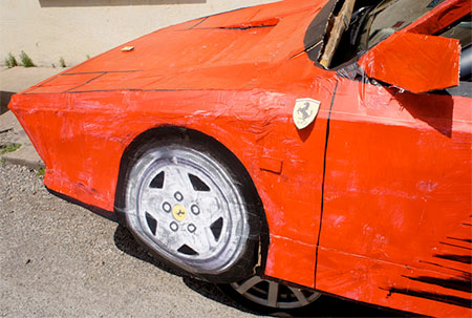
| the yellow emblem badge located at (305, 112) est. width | 0.4 feet. |
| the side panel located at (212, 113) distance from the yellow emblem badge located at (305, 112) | 1.3 feet. |
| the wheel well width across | 2.1 feet. |
